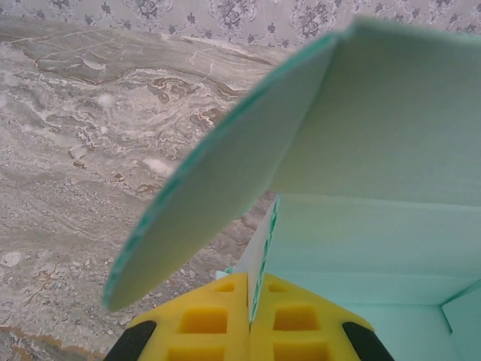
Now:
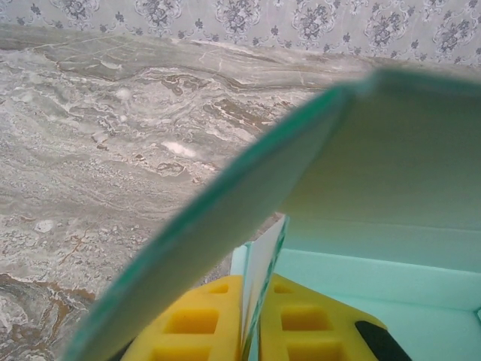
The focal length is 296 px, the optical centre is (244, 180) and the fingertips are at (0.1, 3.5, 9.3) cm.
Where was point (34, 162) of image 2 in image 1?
[5, 182]
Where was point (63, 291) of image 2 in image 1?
[27, 337]
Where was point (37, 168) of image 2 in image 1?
[7, 188]
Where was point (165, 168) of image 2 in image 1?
[145, 191]
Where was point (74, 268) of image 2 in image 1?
[40, 309]
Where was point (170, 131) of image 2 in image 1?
[153, 146]
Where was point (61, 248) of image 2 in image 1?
[28, 286]
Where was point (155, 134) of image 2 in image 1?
[137, 149]
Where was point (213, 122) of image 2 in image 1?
[200, 135]
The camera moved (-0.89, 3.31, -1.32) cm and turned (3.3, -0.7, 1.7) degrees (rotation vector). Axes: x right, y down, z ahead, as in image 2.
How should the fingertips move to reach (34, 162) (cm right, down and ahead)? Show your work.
Same point in image 1: (5, 182)
Lens distortion: small
Corrected for the turn = (5, 182) rotated by (-3.3, 0.7, -1.7) degrees = (11, 206)
Disparity in y = 206 - 162 = 44 px
Pixels from centre = 206 - 180 = 26 px
Depth = (focal length · move down - pixels from centre · move ahead) / disparity = (296 · 3.31 - 26 · (-1.32)) / 44 = (979.76 - (-34.32)) / 44 = 1014.08 / 44 = 23.0 cm
Right of the camera ≈ -16.5 cm
Down from the camera ≈ -1.4 cm
Offset = (right, down, depth) - fingertips = (-16.5, -1.4, 23.0) - (0.1, 3.5, 9.3) = (-16.6, -4.9, 13.7) cm
If I closed now, would that point be between the fingertips? no
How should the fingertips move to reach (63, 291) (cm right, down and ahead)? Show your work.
Same point in image 1: (27, 337)
Lens distortion: small
Corrected for the turn = (27, 337) rotated by (-3.3, 0.7, -1.7) degrees = (30, 365)
Disparity in y = 365 - 291 = 74 px
Pixels from centre = 365 - 180 = 185 px
Depth = (focal length · move down - pixels from centre · move ahead) / disparity = (296 · 3.31 - 185 · (-1.32)) / 74 = (979.76 - (-244.2)) / 74 = 1223.96 / 74 = 16.5 cm
Right of the camera = (x - centre x) · depth / focal length = (63 - 244) · 16.5 / 296 = -10.1 cm
Down from the camera = (y - centre y) · depth / focal length = (291 - 180) · 16.5 / 296 = 6.2 cm
Offset = (right, down, depth) - fingertips = (-10.1, 6.2, 16.5) - (0.1, 3.5, 9.3) = (-10.2, 2.7, 7.2) cm
If I closed now, would that point be between the fingertips? no
